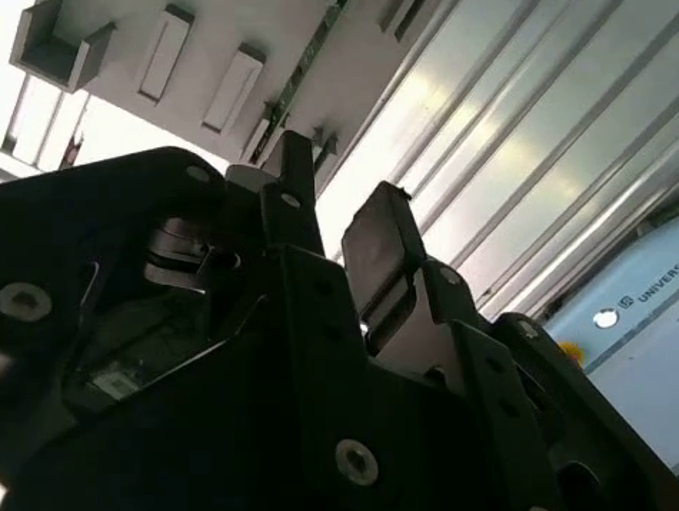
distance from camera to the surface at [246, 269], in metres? Roughly 0.113 m
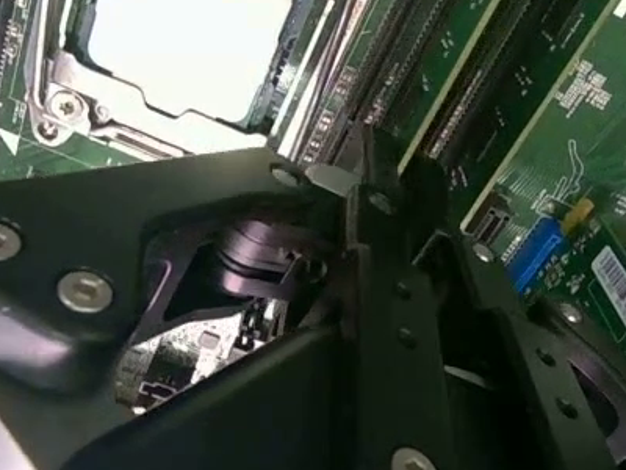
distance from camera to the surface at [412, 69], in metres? Roughly 0.157 m
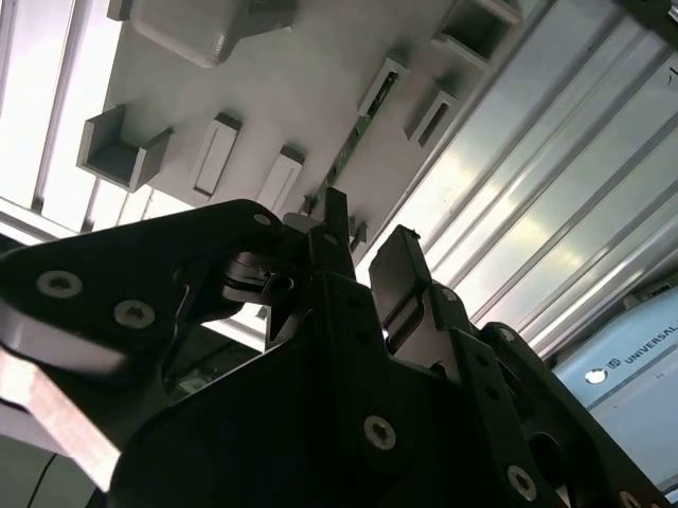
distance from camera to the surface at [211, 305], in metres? Roughly 0.103 m
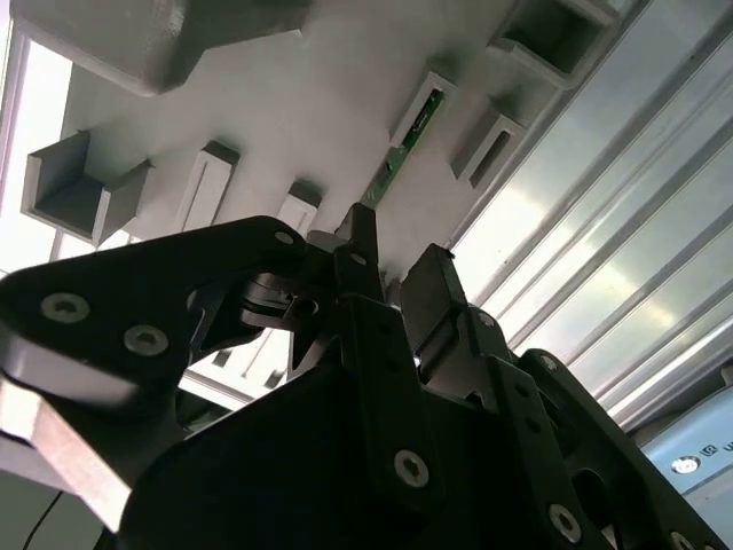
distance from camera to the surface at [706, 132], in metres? Roughly 0.222 m
